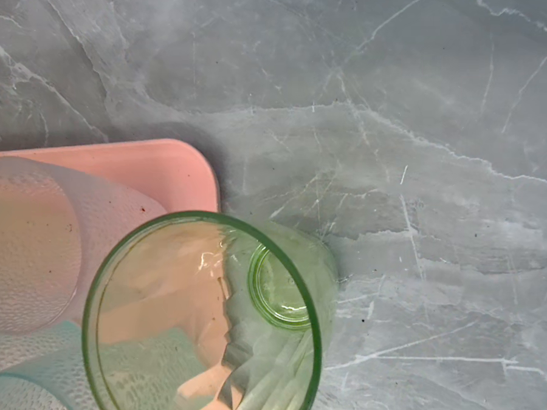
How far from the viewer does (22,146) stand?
1.088 ft

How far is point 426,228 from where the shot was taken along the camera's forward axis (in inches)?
9.74

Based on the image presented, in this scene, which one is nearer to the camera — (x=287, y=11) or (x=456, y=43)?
(x=456, y=43)

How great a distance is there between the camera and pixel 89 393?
7.29 inches

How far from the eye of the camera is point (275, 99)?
0.278 metres

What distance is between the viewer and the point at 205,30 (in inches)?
11.54

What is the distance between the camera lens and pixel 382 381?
25.2cm

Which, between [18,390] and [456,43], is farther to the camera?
[456,43]

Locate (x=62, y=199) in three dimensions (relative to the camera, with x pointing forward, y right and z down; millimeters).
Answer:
(198, -92, -1)

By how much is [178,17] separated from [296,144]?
115 millimetres

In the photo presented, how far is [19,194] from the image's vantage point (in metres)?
0.205

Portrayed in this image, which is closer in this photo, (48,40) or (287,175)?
(287,175)

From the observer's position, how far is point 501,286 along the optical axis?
0.233 meters

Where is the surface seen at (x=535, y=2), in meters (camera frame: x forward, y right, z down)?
(0.233, 0.157, -0.113)

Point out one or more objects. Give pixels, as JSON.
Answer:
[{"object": "upright green glass", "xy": [201, 341]}]

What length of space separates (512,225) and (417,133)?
0.258 feet

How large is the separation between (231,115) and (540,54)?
0.644ft

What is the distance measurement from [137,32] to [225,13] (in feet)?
0.211
